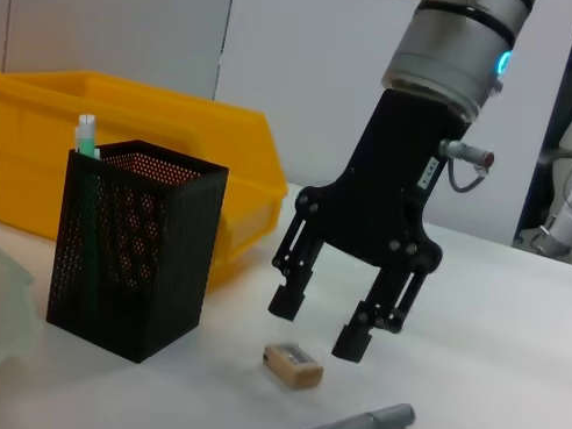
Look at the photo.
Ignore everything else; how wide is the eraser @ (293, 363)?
2.2 centimetres
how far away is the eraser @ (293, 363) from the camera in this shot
41.2 centimetres
